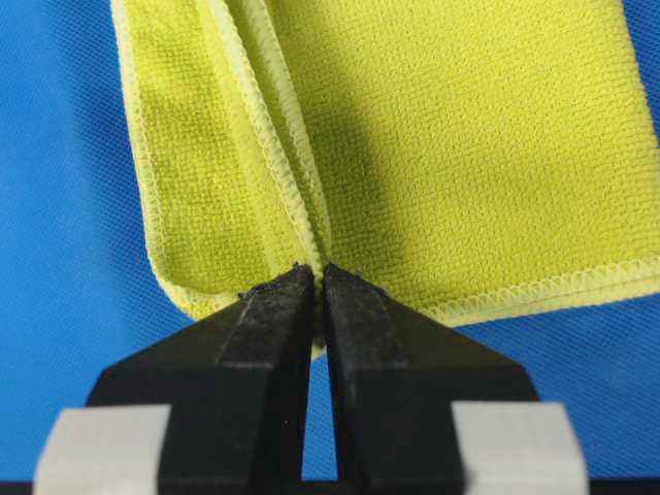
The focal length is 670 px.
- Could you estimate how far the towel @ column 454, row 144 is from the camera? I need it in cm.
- 18.1 centimetres
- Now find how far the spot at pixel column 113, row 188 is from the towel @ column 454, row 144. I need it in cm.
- 11.2 centimetres
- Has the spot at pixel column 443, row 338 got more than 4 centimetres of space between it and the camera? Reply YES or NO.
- YES
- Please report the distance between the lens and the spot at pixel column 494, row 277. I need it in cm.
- 17.5 centimetres
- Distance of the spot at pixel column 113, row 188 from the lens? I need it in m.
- 0.221 metres
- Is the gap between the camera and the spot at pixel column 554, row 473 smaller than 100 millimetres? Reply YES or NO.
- YES
